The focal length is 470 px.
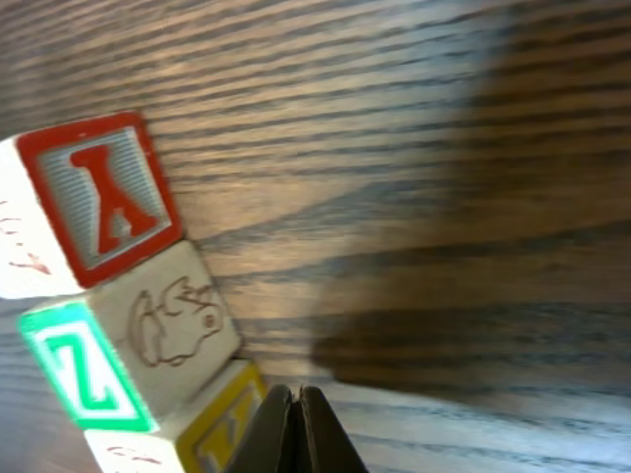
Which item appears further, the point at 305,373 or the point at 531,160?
the point at 305,373

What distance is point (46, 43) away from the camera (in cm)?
10.4

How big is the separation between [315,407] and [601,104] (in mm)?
63

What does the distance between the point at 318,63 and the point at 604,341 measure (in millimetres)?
64

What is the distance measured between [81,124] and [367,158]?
55 millimetres

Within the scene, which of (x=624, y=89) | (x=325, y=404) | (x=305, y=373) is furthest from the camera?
(x=305, y=373)

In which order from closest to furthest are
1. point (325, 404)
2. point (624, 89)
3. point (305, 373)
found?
point (624, 89) < point (325, 404) < point (305, 373)

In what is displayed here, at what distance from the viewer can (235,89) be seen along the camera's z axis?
8.7cm

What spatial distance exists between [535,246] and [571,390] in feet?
0.089

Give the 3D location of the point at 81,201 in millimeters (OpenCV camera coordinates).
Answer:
(-44, -7, 86)

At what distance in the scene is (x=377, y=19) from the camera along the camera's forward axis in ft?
0.235

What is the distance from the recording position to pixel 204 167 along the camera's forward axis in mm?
98

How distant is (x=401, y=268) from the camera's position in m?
0.086

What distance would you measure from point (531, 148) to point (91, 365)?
8.8cm

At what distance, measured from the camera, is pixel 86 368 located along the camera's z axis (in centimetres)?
9.2

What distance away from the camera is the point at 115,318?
0.087 metres

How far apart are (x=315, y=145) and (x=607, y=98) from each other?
0.044m

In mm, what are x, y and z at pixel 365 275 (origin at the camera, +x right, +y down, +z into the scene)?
(10, 7, 90)

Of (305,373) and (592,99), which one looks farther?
(305,373)

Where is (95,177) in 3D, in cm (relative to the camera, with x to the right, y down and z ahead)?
(-4.3, -1.1, 8.9)

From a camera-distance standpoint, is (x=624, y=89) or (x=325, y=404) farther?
(x=325, y=404)

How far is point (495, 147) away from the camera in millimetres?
71

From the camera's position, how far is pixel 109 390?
9.1 centimetres
